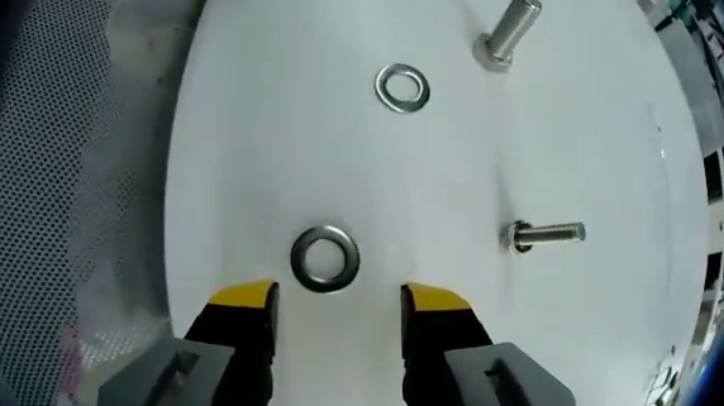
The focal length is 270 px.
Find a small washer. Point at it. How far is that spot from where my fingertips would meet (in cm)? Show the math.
Where the fingertips would meet: at (336, 291), depth ≈ 12.5 cm
Small washer: at (325, 232), depth ≈ 13.9 cm
Ahead = object depth − fingertip depth = 13.9 − 12.5 = 1.4 cm
Right of the fingertips ≈ -0.6 cm
Down from the fingertips ≈ -2.9 cm
Straight-line distance = √(ahead² + right² + down²) = √(1.4² + (-0.6)² + (-2.9)²) = 3.3 cm
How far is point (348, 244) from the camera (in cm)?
13.7
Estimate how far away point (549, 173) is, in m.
0.143
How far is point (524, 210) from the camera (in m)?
0.138
